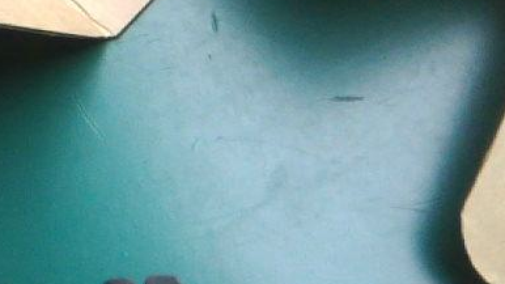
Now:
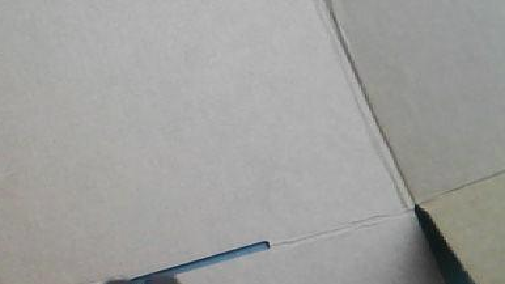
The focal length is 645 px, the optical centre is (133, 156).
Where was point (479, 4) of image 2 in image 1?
out of view
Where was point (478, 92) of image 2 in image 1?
out of view
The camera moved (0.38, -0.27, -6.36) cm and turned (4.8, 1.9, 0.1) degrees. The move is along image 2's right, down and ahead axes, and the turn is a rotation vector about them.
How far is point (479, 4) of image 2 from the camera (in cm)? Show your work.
Match in image 1: out of view, so can't triangulate
Depth by eye ~ 28.1 cm
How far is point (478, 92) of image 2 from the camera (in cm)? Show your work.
Match in image 1: out of view, so can't triangulate
Depth by eye ~ 26.8 cm
